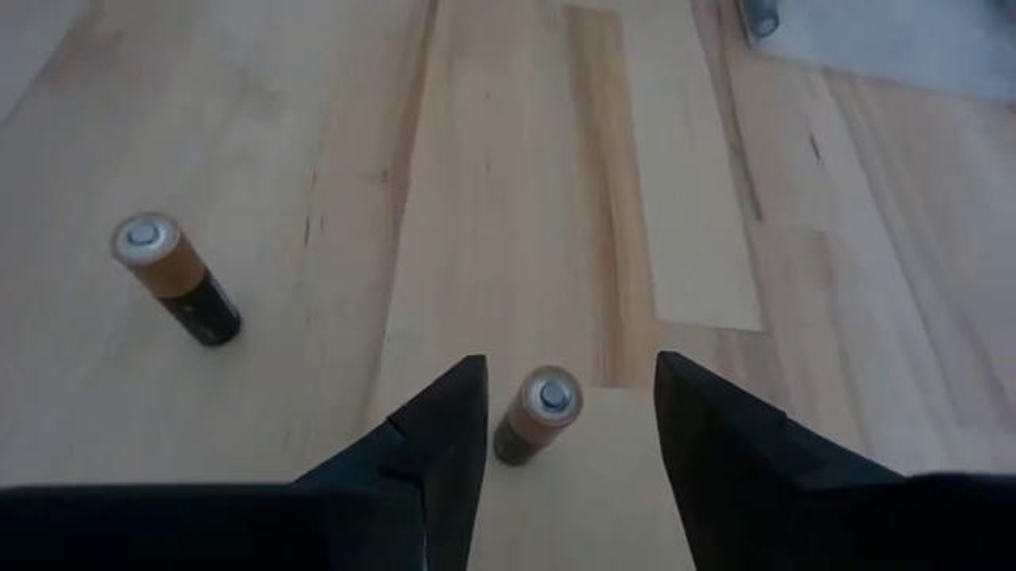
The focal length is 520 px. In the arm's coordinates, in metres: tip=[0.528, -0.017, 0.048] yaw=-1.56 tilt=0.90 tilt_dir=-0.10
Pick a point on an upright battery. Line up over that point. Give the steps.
Upright battery: pixel (537, 414)
Where the gripper would land: (557, 383)
Offset right in the picture: about -0.004 m
Offset up in the picture: about -0.007 m
Picture right, in the arm's axes = (cos(yaw), sin(yaw)) = (cos(-1.56), sin(-1.56)) = (0.011, -1.000)
Picture up, in the arm's axes = (-sin(yaw), cos(yaw)) = (1.000, 0.011)
Move = offset right * picture right + offset up * picture up = -0.004 * (0.011, -1.000) + (-0.007) * (1.000, 0.011) = (-0.007, 0.004) m
Target = tip + move = (0.528, -0.017) + (-0.007, 0.004) = (0.521, -0.013) m
Length of the move = sqrt((-0.007)^2 + 0.004^2) = 0.008 m
Lined up before moving (within 0.02 m)? 0.008 < 0.02, so yes
